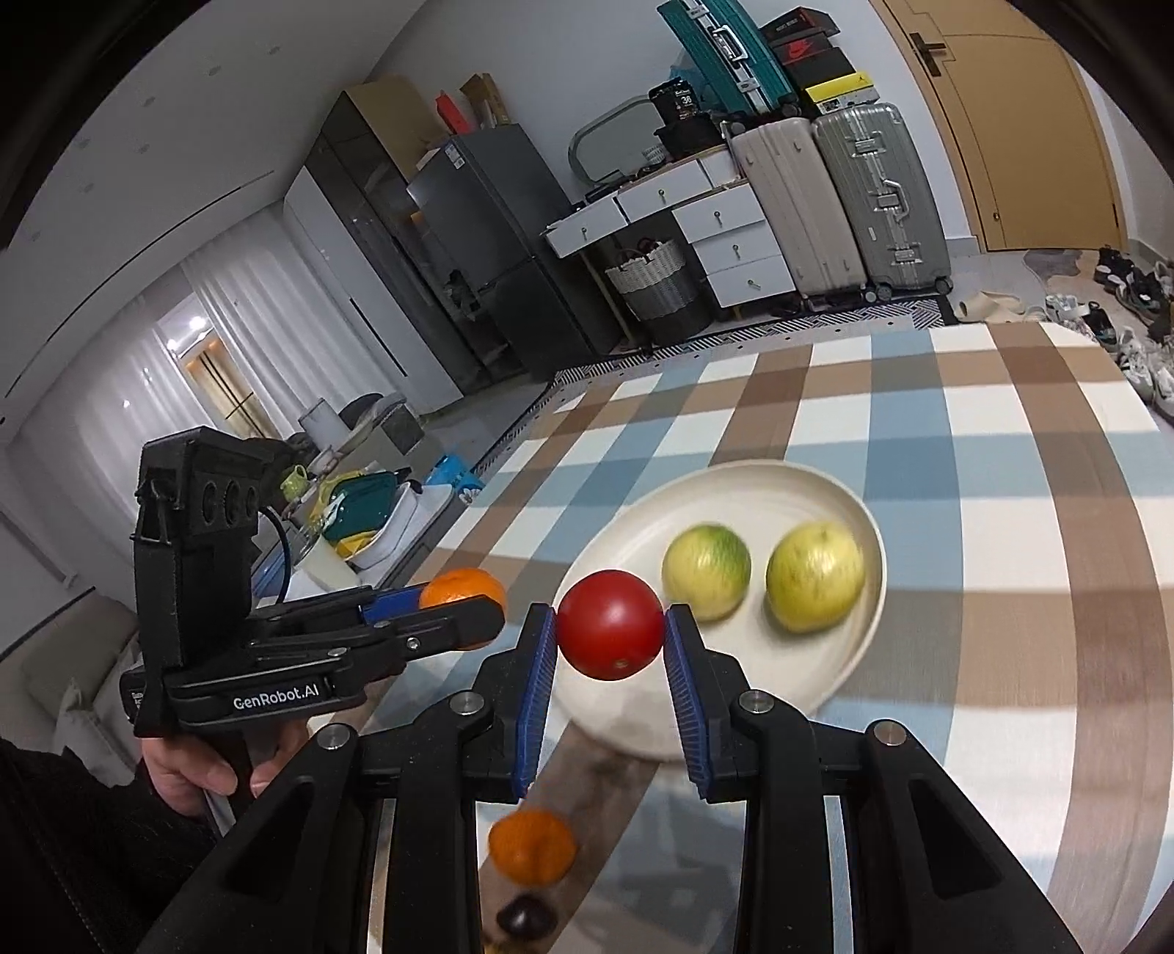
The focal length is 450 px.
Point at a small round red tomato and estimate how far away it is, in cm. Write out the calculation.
Pixel: (609, 624)
Edges: (609, 569), (609, 679)
Size in the image = 679 - 569 = 110 px
Actual size ≈ 3.1 cm
Distance from the camera = focal length · actual size / size in the image = 450 · 3.1 / 110 = 12.7 cm
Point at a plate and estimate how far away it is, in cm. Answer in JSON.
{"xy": [760, 498], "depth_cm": 28.4}
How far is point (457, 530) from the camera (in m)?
0.506
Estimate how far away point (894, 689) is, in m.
0.162
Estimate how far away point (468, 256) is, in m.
2.051
